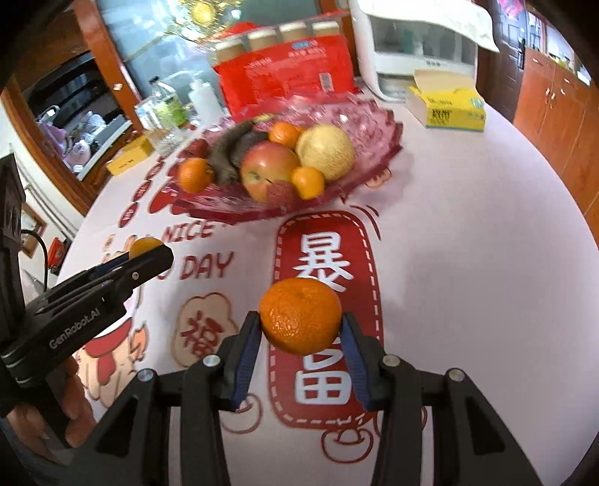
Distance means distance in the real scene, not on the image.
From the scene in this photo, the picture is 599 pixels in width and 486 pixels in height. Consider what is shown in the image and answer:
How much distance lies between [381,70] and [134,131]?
1.793 meters

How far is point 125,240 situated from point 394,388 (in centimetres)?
41.4

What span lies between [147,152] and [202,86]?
23.8 cm

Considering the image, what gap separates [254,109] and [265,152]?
6.11 inches

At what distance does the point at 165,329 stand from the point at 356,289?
7.81 inches

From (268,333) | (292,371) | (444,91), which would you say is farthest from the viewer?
(444,91)

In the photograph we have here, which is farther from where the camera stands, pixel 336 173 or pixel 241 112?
pixel 241 112

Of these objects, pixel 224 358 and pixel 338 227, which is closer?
pixel 224 358

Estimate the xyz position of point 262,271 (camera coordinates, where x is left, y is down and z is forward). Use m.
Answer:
(0.036, 0.014, 0.218)

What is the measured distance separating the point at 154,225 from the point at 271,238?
20.9 cm

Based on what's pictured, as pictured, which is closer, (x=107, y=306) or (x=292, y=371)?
(x=107, y=306)

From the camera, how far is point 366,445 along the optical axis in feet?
0.398

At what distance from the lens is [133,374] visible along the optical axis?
18.3 cm

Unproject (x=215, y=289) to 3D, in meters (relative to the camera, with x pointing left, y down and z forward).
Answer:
(0.086, 0.032, 0.219)

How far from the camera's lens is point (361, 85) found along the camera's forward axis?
436mm

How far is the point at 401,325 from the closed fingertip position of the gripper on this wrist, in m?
0.089

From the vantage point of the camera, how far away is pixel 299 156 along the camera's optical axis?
0.230 metres

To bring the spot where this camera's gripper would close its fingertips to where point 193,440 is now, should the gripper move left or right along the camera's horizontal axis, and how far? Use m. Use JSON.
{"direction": "left", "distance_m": 0.030}

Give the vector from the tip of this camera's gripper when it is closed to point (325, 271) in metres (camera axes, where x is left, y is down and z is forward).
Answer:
(-0.021, -0.024, 0.076)

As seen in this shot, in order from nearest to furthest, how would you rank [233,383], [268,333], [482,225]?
1. [233,383]
2. [268,333]
3. [482,225]

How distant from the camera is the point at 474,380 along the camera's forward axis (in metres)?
0.124

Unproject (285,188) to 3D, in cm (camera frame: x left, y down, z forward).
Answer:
(1.4, -6.4, 20.3)

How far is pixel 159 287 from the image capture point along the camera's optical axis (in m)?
0.237

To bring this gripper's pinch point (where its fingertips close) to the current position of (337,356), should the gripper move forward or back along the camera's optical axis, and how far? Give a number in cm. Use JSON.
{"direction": "forward", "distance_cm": 3.5}

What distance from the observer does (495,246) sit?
17.6 cm

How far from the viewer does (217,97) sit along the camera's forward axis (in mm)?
512

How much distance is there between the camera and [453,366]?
137mm
